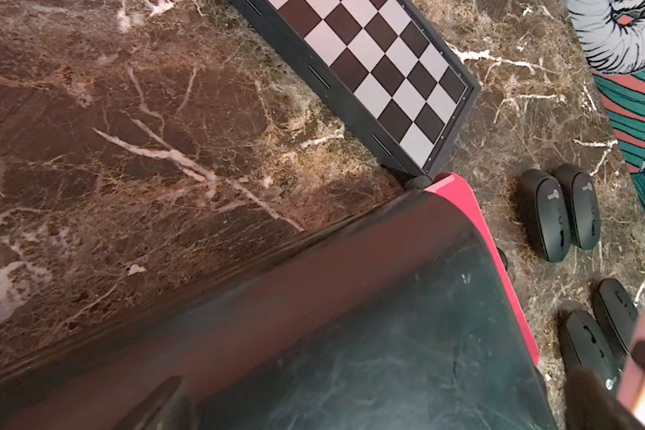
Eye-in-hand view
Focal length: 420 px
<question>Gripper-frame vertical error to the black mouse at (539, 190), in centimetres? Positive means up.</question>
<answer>-13.9</answer>
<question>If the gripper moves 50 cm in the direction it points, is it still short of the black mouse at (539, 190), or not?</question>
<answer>No</answer>
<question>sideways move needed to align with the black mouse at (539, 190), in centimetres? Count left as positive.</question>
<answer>-17.2</answer>
